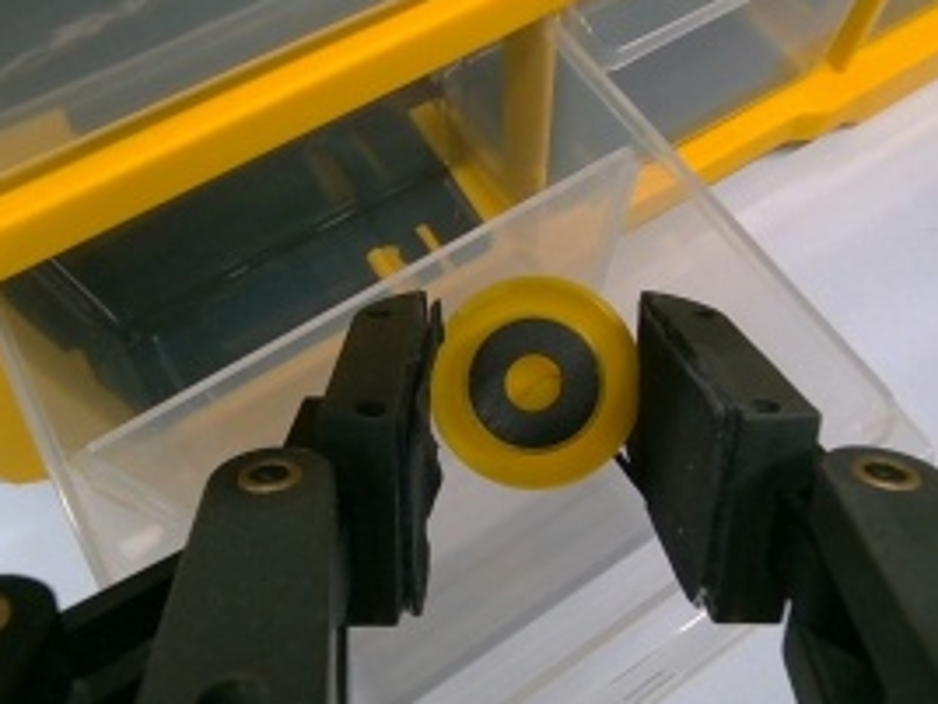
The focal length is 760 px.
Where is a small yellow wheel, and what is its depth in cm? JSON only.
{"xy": [537, 359], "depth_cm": 9.4}
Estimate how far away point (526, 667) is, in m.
0.197
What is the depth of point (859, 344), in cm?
23.5
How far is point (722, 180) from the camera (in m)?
0.262
